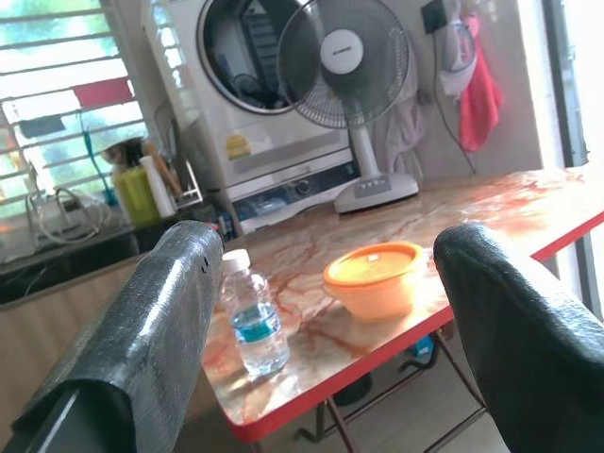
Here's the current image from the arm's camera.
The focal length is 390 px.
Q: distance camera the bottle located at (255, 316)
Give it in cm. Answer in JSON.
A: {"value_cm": 41.4}
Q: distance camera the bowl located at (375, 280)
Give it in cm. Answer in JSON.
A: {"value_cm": 42.8}
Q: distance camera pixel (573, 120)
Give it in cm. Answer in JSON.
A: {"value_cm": 104.0}
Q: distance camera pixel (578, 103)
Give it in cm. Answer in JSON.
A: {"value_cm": 102.8}
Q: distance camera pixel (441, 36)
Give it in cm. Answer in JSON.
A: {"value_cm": 114.6}
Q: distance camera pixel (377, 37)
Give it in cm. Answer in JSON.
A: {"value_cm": 96.3}
